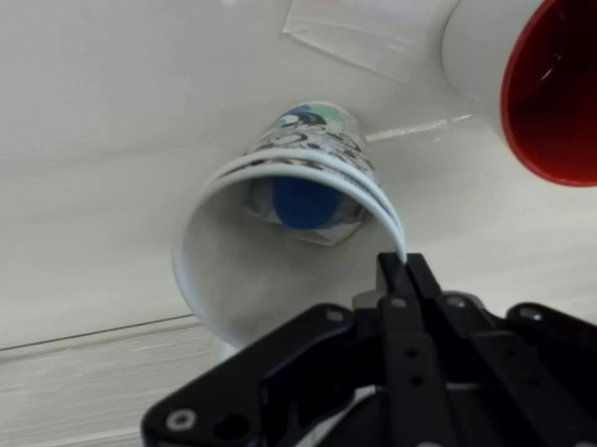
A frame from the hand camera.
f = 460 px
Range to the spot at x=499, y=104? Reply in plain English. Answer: About 6.8 inches.
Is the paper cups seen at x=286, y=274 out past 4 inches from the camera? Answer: Yes.
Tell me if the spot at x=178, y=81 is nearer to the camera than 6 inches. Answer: No.
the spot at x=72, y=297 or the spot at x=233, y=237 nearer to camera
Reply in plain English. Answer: The spot at x=233, y=237 is nearer.
